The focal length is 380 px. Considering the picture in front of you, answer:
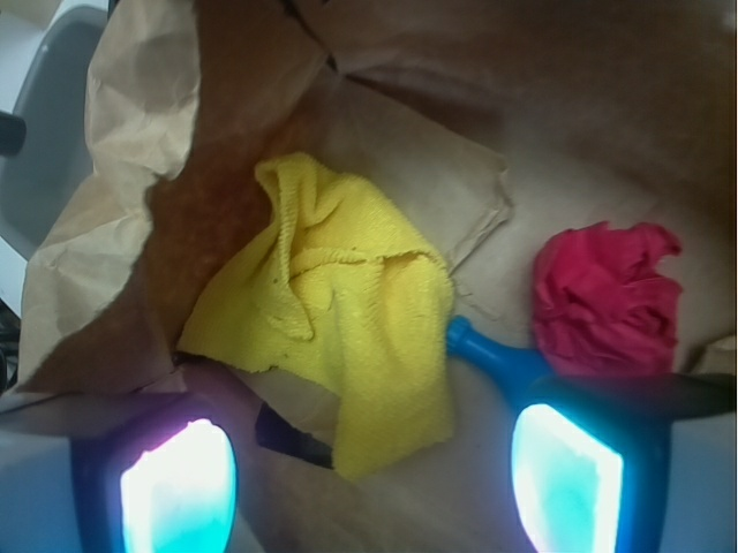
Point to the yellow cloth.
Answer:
[334, 334]

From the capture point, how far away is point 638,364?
110mm

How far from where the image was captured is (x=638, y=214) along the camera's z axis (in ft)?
0.443

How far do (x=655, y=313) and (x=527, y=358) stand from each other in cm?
4.3

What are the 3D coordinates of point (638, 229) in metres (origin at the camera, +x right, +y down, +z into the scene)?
(0.090, -0.016, 0.114)

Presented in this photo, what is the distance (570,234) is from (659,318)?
0.037m

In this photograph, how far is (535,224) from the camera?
152 mm

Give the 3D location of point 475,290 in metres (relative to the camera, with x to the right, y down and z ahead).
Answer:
(0.052, 0.004, 0.157)

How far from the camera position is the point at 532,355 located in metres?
0.137

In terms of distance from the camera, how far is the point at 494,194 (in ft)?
0.512

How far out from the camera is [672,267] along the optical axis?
0.423ft

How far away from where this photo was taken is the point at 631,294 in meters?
0.109

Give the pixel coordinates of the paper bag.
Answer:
(127, 128)

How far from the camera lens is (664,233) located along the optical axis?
0.375 ft
